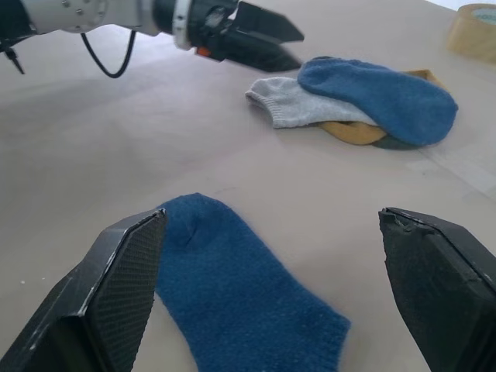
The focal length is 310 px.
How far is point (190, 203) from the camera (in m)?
0.234
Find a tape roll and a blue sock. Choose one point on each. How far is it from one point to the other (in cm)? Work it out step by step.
Tape roll: at (473, 36), depth ≈ 43.6 cm
Blue sock: at (243, 314), depth ≈ 18.7 cm
Offset in the image plane ≈ 44.7 cm
Depth offset = 43.6 − 18.7 = 24.9 cm
Distance = √(offset in the image plane² + depth offset²) = √(44.7² + 24.9²) = 51.2 cm
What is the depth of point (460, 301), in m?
0.061
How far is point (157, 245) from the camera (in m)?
0.094
